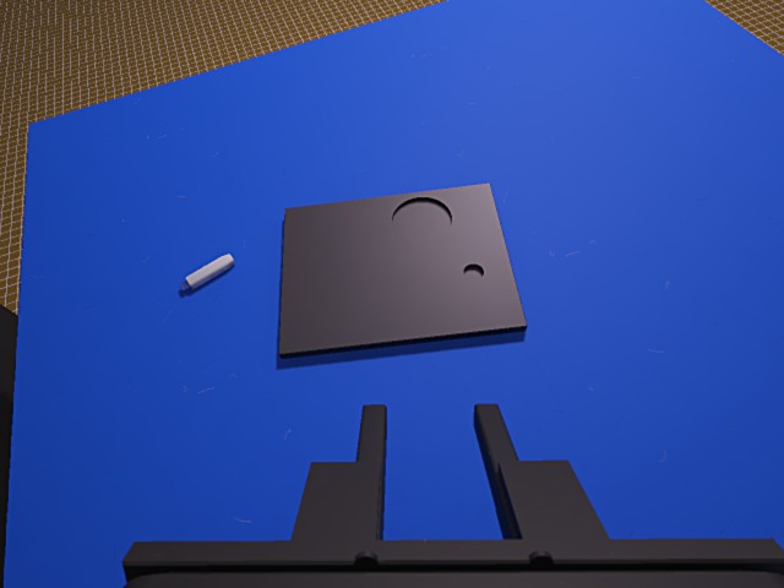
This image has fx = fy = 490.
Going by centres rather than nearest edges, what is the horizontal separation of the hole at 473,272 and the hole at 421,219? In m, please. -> 0.065 meters
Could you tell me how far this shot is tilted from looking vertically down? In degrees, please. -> 32 deg
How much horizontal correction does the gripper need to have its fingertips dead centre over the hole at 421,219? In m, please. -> 0.206 meters
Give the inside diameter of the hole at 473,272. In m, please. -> 0.015 meters
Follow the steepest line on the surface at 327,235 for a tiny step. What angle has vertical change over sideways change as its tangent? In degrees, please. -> 0 deg
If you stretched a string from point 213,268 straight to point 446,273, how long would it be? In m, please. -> 0.184 meters
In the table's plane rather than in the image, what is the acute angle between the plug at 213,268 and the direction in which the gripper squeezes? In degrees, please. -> 36 deg
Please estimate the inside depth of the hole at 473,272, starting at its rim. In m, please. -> 0.004 meters
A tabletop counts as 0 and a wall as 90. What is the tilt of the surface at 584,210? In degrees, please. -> 0 deg
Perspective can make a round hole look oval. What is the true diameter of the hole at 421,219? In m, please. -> 0.049 meters
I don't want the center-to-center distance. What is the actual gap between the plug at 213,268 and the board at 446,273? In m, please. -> 0.041 meters
